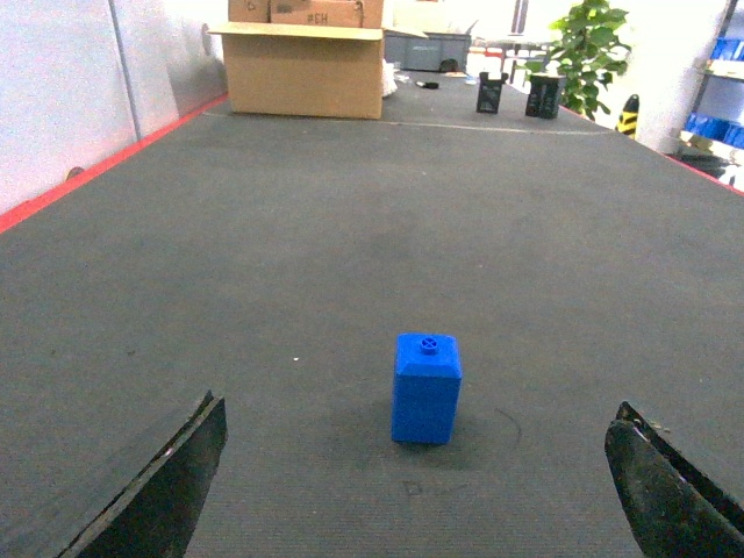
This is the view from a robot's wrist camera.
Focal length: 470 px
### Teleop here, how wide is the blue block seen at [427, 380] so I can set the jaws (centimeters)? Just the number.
4.5

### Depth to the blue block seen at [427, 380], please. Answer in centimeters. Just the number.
31.6

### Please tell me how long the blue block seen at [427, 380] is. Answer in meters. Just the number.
0.081

